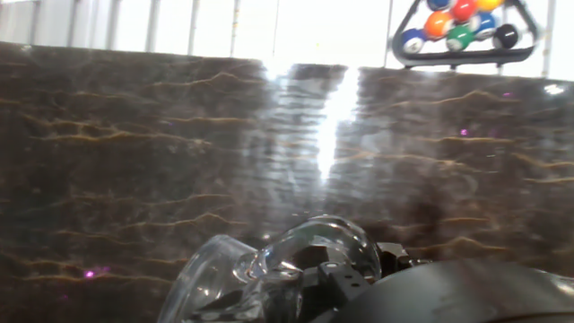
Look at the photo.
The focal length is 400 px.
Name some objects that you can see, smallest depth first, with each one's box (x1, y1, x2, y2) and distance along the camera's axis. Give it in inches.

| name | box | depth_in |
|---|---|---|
| blue billiard ball | [469, 13, 497, 41] | 15.5 |
| black billiard ball | [493, 24, 520, 49] | 15.5 |
| blue billiard ball | [402, 29, 427, 54] | 15.5 |
| green billiard ball | [447, 25, 474, 52] | 15.6 |
| orange billiard ball | [424, 12, 454, 40] | 15.6 |
| black billiard ball rack | [392, 0, 539, 70] | 16.0 |

